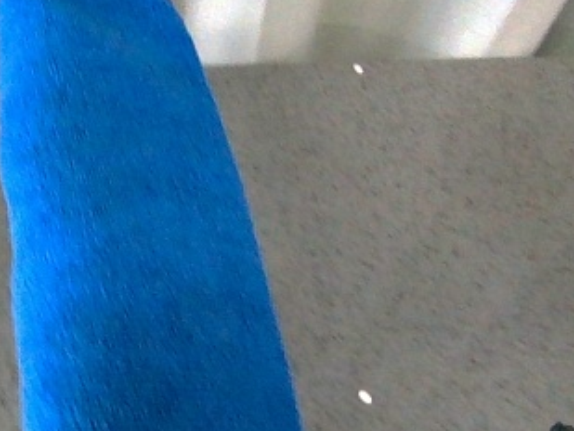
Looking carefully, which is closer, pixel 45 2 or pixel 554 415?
pixel 45 2

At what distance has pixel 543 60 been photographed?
54.7cm

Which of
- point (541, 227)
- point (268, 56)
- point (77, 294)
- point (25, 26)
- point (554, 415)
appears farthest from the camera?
point (268, 56)

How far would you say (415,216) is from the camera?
452mm

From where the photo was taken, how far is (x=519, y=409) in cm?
38.6

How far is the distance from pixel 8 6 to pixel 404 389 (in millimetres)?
258

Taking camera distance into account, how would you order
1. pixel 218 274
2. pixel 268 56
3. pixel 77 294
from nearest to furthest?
pixel 77 294, pixel 218 274, pixel 268 56

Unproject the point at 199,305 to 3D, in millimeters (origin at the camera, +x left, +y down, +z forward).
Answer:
(26, 26, 215)

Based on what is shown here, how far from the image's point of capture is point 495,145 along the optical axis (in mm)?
495

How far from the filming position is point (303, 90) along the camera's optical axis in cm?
50.4

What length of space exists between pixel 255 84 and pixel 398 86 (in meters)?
0.094

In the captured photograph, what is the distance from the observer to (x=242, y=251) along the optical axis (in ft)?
0.792

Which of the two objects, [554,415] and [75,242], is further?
[554,415]

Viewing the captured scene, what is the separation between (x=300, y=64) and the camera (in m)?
0.518

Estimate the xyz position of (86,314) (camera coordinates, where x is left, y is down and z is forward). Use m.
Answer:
(0.056, 0.028, 0.202)

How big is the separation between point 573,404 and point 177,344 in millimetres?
263

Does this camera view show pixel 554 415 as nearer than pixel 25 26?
No

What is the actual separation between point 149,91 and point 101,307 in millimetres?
89

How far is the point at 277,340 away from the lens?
236 millimetres

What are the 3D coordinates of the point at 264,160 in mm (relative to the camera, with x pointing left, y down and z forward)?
(15, -33, 463)

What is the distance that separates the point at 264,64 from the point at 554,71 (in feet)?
0.637

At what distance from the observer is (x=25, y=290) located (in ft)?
0.702

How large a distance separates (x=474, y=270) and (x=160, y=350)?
27.1 centimetres
